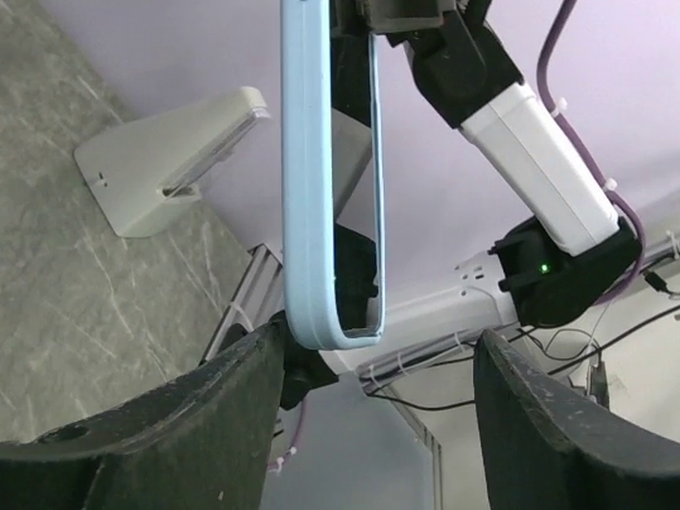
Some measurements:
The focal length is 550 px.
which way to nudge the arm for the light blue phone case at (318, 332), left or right Left for the light blue phone case at (318, 332).
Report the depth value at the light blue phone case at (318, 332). I'd estimate 13.2 centimetres.
